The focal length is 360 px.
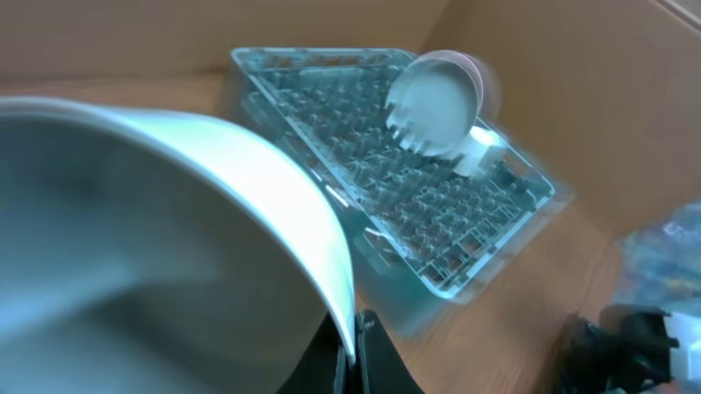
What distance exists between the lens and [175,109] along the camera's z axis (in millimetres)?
561

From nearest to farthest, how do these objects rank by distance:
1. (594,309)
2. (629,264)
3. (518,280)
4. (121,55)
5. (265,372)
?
(265,372)
(121,55)
(518,280)
(594,309)
(629,264)

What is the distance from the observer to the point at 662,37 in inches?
29.65

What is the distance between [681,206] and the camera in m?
0.800

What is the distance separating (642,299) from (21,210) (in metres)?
1.190

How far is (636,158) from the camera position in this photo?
82.9 centimetres

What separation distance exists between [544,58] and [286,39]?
65.5cm

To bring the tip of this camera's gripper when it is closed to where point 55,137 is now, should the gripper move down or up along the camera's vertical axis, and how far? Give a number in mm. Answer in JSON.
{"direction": "up", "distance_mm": 50}

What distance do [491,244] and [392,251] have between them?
187mm

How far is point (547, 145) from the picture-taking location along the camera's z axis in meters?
0.953

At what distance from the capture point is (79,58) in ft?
1.674

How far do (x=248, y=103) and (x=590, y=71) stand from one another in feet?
2.653

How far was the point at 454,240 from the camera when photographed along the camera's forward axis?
0.621 m

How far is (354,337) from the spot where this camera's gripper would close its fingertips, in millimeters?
18

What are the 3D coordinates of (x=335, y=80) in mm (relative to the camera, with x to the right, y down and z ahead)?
(-34, -253, 762)

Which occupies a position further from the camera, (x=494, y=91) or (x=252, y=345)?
(x=494, y=91)

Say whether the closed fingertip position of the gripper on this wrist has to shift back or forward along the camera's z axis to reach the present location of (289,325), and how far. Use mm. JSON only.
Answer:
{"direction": "forward", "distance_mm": 34}

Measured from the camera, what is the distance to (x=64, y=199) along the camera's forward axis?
0.366ft

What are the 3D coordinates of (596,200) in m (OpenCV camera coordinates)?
(0.630, 0.006, 0.908)

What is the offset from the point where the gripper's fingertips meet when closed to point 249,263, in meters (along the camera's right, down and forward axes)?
(-0.037, -0.010, 0.036)

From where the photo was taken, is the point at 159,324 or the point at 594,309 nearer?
the point at 159,324

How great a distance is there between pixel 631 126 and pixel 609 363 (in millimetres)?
638

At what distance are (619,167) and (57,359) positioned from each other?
3.484ft

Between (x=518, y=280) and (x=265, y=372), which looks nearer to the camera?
(x=265, y=372)

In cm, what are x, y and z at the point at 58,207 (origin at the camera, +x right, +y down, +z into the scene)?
(-9.3, 0.3, 11.2)

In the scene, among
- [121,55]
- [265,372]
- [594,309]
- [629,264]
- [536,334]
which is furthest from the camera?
[629,264]

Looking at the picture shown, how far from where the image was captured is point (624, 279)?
2.912 ft
